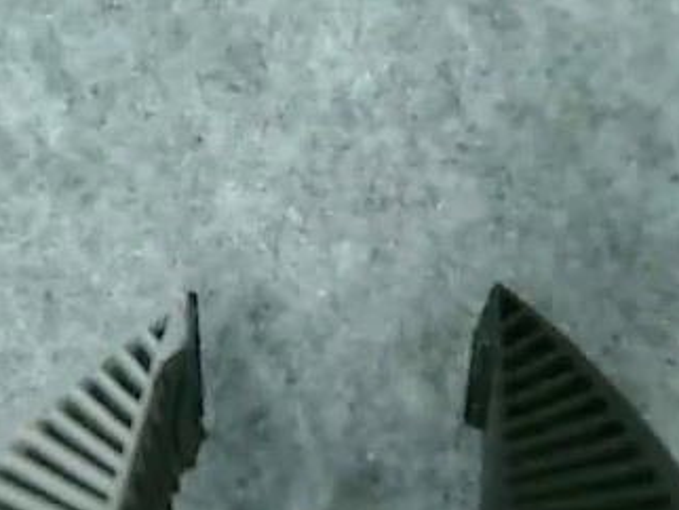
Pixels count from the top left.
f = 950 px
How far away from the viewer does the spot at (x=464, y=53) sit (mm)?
142 mm

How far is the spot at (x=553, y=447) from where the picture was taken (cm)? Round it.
10 cm

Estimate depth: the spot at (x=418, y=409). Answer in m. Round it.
0.14 m

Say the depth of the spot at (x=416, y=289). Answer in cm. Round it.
14 cm

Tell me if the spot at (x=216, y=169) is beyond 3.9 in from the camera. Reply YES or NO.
YES

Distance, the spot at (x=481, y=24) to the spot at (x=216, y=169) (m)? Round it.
0.05 m

